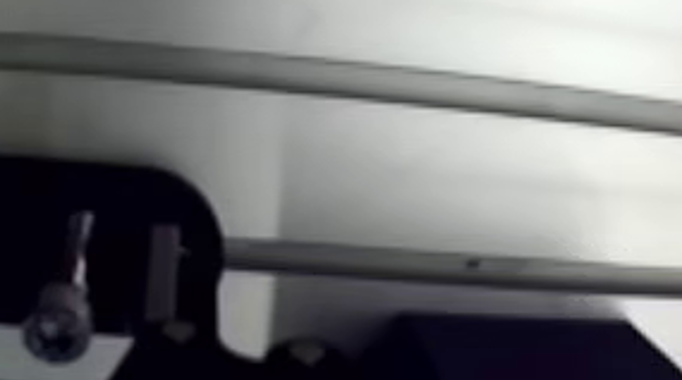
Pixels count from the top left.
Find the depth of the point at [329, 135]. 244 mm
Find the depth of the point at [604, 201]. 261 mm
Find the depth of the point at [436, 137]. 249 mm
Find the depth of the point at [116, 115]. 234 mm
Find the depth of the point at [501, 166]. 253 mm
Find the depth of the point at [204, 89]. 236 mm
